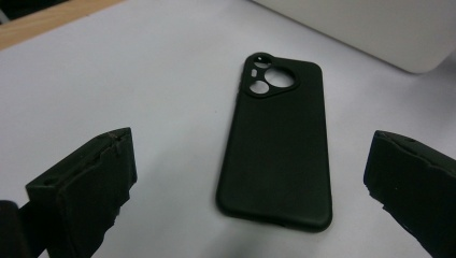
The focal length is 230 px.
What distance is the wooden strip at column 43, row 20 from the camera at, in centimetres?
32

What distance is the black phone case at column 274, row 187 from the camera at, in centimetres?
16

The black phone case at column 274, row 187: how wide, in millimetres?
76

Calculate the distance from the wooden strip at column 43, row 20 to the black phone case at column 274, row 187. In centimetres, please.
38

